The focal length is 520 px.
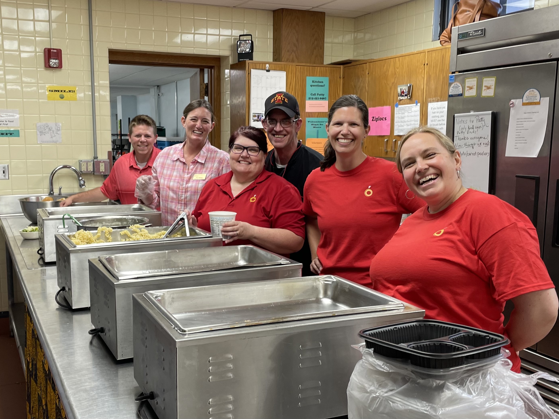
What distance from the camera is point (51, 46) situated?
425 centimetres

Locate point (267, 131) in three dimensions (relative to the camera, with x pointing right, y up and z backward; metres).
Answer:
(-0.06, 0.41, -2.75)

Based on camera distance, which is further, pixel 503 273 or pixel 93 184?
pixel 93 184

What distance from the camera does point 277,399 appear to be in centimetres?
109

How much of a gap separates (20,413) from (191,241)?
1.91 m

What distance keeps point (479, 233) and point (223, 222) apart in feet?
3.38

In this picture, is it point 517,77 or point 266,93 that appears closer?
point 517,77

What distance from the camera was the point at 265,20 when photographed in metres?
4.90

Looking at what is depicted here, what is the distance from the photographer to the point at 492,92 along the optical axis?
8.83 feet

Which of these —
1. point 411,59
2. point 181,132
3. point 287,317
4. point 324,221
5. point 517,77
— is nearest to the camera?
point 287,317

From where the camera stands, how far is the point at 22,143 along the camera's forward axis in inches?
168

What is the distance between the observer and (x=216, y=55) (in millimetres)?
4813

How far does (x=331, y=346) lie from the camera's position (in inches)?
44.1

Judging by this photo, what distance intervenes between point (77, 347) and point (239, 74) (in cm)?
352

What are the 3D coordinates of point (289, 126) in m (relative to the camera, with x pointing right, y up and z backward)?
(0.05, 0.42, -2.69)

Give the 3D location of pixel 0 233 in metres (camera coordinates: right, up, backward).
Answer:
(-2.33, -0.20, -4.38)

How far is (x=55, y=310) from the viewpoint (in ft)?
6.18

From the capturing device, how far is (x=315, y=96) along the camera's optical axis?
4812mm

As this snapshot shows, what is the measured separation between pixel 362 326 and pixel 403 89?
3312mm

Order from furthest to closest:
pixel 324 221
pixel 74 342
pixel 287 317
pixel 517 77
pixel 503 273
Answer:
pixel 517 77, pixel 324 221, pixel 74 342, pixel 503 273, pixel 287 317

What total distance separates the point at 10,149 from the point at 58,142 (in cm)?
36

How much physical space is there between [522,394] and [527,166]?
186 centimetres
